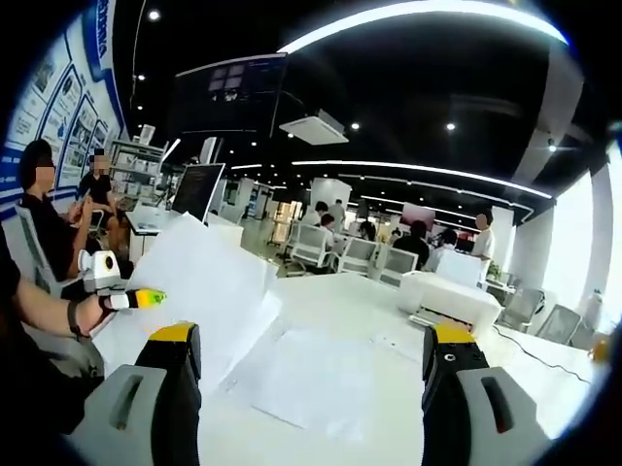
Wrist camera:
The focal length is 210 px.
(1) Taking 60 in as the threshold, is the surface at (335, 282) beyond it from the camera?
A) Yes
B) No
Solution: B)
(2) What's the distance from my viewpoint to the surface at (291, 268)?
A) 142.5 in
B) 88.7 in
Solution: A)
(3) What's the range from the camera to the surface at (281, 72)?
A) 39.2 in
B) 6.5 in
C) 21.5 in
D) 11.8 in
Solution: C)
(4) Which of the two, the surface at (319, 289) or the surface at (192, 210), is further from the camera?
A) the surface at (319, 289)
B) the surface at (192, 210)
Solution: A)
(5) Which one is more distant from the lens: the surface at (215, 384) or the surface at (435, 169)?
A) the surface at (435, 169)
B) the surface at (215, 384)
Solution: A)
